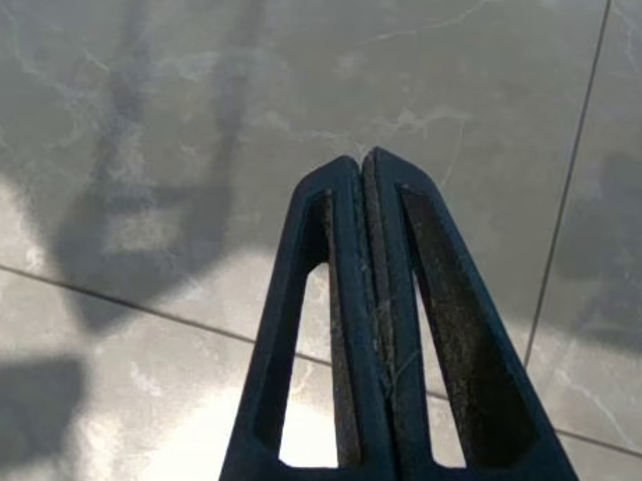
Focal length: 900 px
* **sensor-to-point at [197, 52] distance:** 30.8 inches
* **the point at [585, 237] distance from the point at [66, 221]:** 16.7 inches
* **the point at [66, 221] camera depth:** 29.3 inches
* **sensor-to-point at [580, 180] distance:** 28.5 inches
